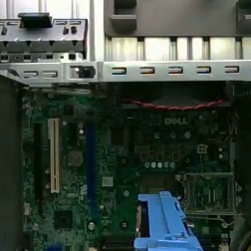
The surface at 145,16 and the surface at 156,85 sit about 18cm from each other.
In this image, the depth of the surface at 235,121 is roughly 45cm.
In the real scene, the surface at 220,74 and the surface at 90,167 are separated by 21cm, point to point.
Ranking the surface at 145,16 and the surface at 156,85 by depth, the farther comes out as the surface at 145,16.
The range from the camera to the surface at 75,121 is 46cm.
